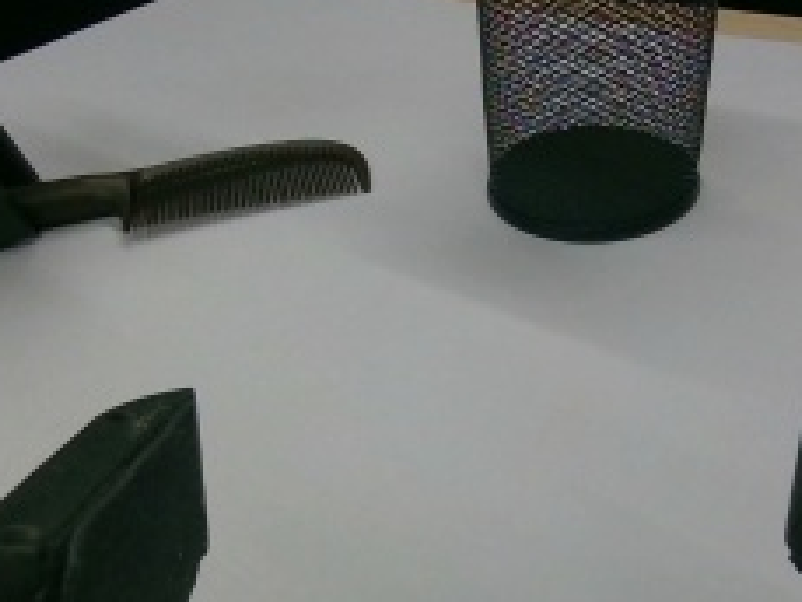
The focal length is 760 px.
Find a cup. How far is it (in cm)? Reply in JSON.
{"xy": [597, 29], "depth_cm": 22.7}
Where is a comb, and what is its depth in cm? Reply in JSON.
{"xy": [278, 173], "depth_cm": 33.0}
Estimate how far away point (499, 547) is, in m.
0.189
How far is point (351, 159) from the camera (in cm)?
33.4
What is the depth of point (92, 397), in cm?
24.8
